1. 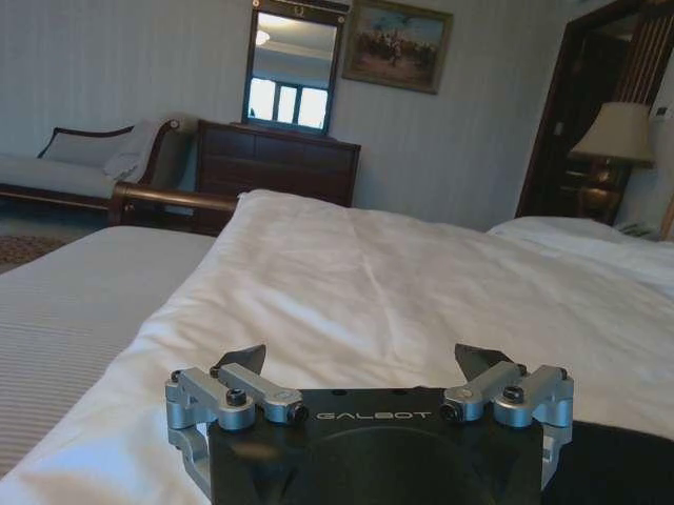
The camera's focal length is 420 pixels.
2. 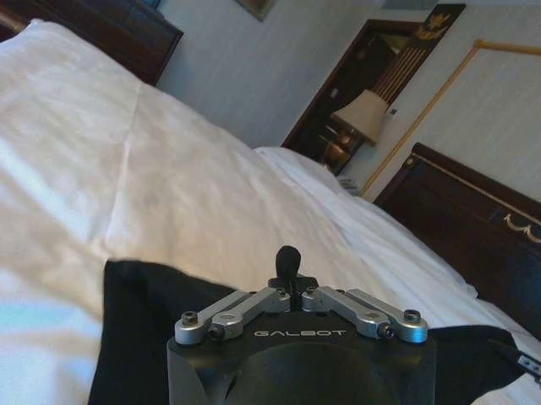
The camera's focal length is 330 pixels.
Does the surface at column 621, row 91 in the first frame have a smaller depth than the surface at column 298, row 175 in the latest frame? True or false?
False

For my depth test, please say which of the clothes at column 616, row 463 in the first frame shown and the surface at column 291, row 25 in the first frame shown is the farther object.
surface at column 291, row 25 in the first frame shown

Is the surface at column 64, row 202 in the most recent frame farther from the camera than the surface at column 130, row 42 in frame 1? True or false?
False

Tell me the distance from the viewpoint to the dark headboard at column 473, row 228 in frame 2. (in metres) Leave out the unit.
1.9

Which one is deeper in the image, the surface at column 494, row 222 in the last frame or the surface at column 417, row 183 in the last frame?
surface at column 417, row 183 in the last frame

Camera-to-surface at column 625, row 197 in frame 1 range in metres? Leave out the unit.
2.5

